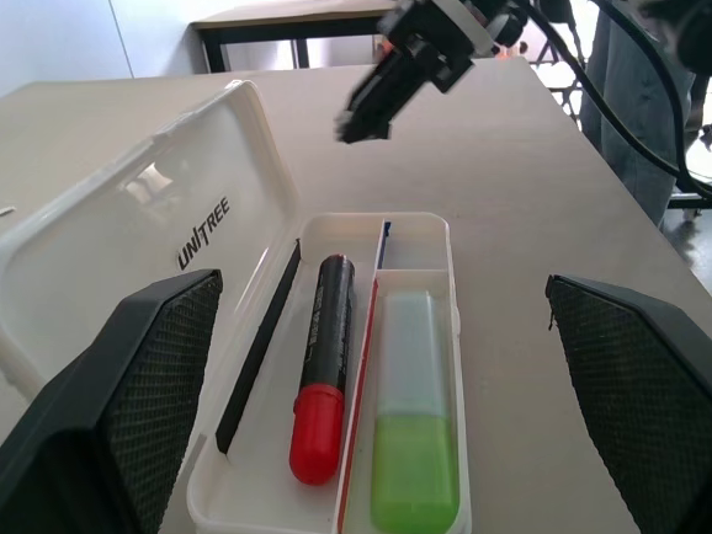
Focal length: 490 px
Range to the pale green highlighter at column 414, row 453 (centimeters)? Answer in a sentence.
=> In this image, the depth of the pale green highlighter at column 414, row 453 is roughly 15.6 cm.
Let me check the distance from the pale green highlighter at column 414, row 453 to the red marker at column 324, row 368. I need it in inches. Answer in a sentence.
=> Between the pale green highlighter at column 414, row 453 and the red marker at column 324, row 368, the distance is 1.8 in.
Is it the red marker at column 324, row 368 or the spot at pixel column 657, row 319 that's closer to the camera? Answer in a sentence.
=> In this photo, of the red marker at column 324, row 368 and the spot at pixel column 657, row 319, the one closer to the camera is the spot at pixel column 657, row 319.
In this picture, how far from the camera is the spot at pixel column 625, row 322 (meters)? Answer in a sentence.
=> The distance from the camera to the spot at pixel column 625, row 322 is 0.076 m.
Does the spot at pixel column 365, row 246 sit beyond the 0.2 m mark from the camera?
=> yes
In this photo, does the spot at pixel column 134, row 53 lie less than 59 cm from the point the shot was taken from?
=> no
